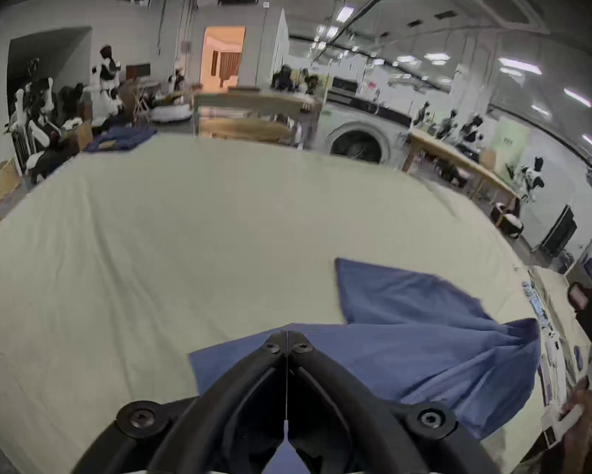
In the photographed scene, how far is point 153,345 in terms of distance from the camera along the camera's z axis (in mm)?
181

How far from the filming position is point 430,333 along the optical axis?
263 millimetres

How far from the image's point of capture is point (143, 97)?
8.506ft

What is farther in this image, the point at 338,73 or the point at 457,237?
the point at 338,73

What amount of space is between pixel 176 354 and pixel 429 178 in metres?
4.069

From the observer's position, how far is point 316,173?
62.1 cm

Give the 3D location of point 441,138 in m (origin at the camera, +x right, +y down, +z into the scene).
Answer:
(3.660, -2.460, 4.046)

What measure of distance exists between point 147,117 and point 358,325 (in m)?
4.427

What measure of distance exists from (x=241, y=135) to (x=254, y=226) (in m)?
1.149

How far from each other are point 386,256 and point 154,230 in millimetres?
437

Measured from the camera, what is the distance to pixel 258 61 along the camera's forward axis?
13.695 feet

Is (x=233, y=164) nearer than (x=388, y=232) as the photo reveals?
No

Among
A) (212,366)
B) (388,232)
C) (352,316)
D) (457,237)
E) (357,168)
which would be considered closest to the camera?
(212,366)

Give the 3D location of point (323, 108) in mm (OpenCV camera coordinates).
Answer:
(166, -737, 1052)

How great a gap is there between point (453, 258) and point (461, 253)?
6.7cm

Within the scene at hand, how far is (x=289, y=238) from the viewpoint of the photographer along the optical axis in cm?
36.9

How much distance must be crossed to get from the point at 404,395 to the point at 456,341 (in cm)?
15.2

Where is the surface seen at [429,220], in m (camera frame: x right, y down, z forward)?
(0.411, -0.051, 0.559)

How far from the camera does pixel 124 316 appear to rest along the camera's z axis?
191 mm

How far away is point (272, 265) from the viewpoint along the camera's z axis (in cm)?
31.4

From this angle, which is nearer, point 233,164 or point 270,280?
point 270,280

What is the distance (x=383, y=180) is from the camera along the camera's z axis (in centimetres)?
71.9

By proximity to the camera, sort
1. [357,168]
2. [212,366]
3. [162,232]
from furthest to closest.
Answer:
[357,168] → [162,232] → [212,366]
